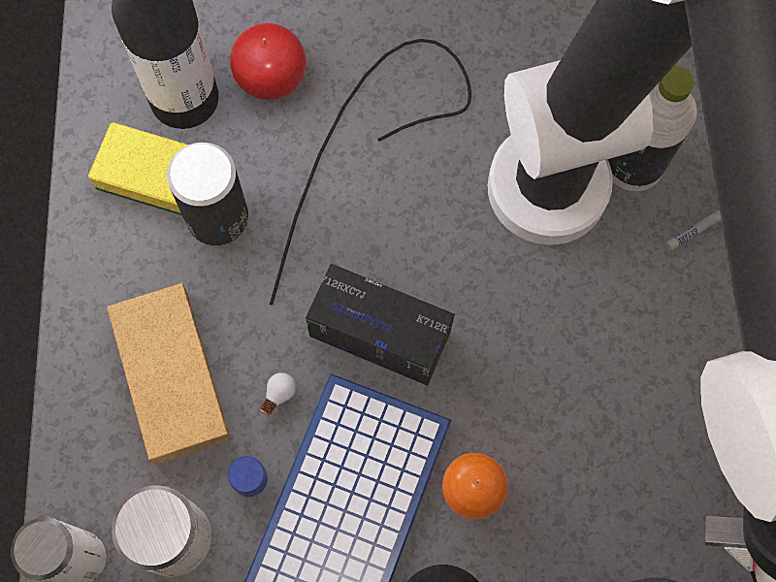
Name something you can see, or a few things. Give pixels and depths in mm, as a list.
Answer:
- bulb (277,392): 1116 mm
- box (379,324): 1091 mm

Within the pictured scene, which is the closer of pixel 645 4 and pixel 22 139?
pixel 645 4

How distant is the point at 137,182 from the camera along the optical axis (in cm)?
117.2

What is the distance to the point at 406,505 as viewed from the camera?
3.591ft

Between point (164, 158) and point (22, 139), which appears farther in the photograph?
point (22, 139)

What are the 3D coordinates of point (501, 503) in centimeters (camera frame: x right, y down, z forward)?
(10.8, 20.3, 107.7)

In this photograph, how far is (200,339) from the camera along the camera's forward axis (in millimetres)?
1138

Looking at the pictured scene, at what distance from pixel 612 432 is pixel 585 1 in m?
0.49

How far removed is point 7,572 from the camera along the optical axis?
168.7 cm

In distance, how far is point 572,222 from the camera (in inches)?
45.80

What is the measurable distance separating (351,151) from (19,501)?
0.86 meters

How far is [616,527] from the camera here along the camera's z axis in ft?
3.63

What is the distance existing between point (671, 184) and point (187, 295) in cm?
52.7

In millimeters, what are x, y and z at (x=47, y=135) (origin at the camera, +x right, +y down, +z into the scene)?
(-572, -261, 1897)

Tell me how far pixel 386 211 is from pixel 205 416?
0.950 ft

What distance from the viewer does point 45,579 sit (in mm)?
961

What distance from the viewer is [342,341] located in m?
1.12

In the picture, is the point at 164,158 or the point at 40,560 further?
the point at 164,158
